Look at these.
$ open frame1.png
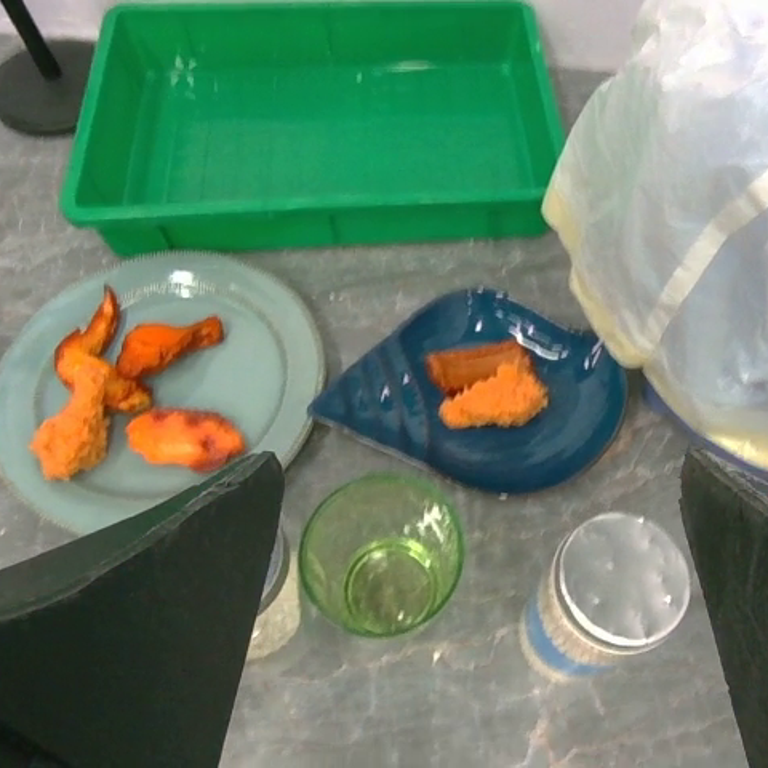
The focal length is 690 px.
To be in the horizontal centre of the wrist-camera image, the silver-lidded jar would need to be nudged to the left.
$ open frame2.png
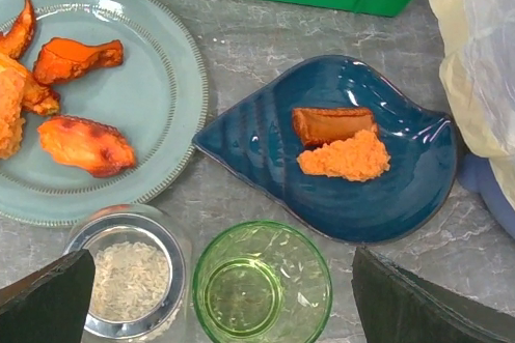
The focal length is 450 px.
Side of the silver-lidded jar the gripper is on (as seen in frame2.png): right
